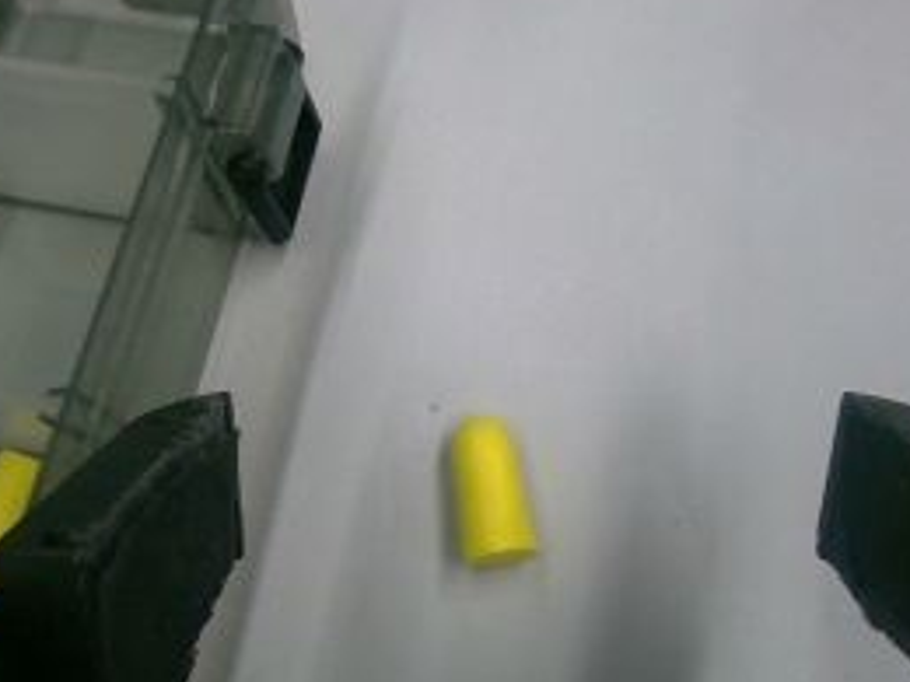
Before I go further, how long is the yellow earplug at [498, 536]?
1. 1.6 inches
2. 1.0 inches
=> 2. 1.0 inches
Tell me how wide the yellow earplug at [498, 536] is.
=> 0.4 inches
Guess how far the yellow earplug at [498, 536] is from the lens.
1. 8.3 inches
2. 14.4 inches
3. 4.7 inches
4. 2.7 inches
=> 3. 4.7 inches
